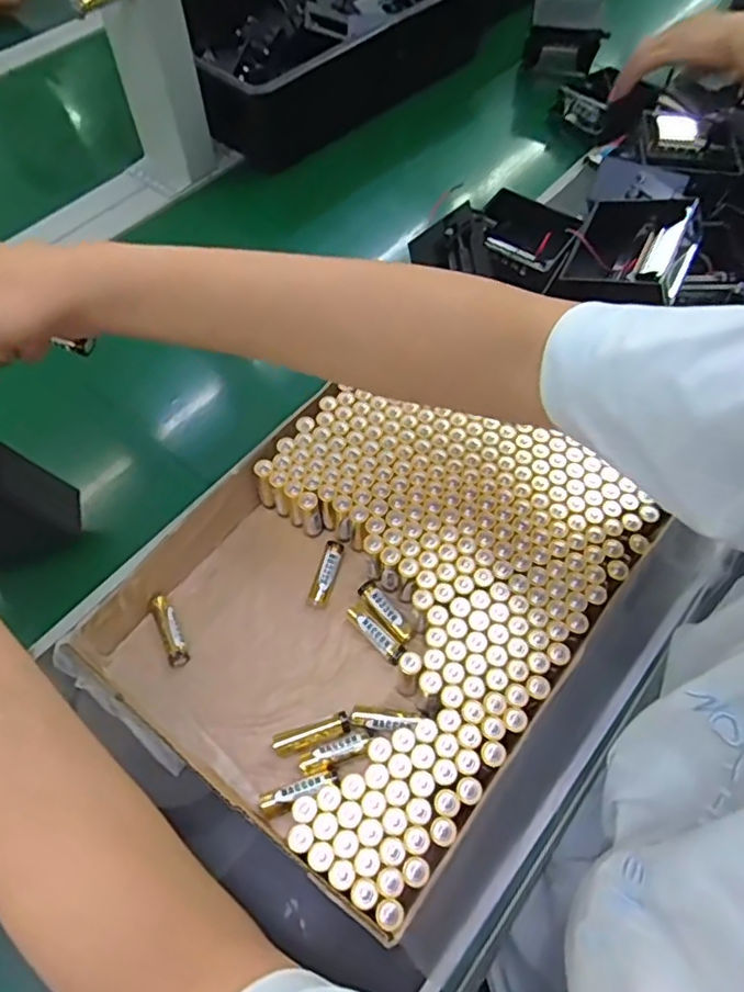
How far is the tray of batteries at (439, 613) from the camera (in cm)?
44.3
